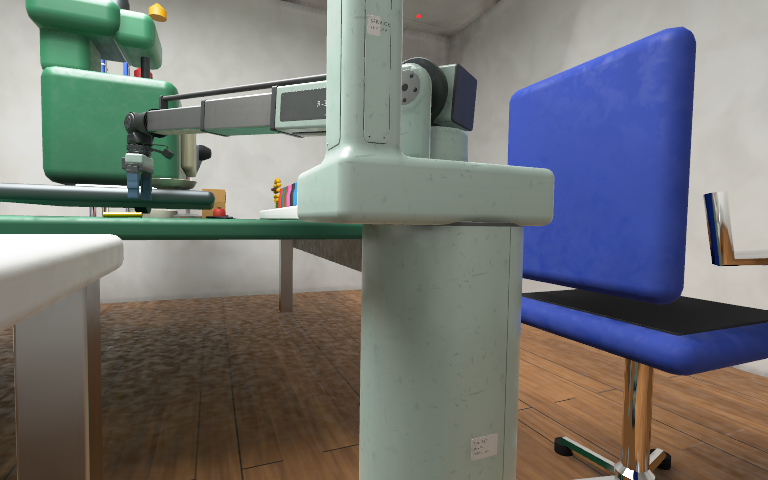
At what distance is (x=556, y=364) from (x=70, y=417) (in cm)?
226.9

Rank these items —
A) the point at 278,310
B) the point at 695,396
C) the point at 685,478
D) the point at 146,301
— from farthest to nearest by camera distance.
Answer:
the point at 146,301, the point at 278,310, the point at 695,396, the point at 685,478

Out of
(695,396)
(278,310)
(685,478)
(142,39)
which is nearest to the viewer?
(685,478)

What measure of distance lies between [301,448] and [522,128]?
1256 mm

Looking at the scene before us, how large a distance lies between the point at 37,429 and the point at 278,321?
269.0cm

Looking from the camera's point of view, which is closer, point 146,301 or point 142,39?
point 142,39

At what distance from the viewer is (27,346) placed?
18.13 inches

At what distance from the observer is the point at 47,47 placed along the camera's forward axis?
1.51m

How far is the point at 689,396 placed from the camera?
185.8cm

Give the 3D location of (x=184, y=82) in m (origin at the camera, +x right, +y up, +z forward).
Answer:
(-1.876, 1.481, 3.800)

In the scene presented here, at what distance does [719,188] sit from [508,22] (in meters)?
2.54

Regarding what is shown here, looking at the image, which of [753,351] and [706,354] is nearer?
[706,354]

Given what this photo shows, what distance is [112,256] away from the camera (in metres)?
0.50

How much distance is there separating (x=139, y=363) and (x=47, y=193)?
1254 millimetres

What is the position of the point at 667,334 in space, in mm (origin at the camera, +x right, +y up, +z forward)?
(587, -196, 837)

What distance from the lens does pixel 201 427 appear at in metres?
1.51

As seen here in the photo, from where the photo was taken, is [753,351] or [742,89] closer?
[753,351]

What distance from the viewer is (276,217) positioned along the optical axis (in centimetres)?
211.9

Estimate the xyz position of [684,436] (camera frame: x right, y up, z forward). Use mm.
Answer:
(1119, -732, 1505)

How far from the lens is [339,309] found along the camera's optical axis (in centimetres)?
354.5

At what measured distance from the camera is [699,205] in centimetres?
239.8

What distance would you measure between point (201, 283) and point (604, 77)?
3877 mm

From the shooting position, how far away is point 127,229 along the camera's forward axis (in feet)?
3.02
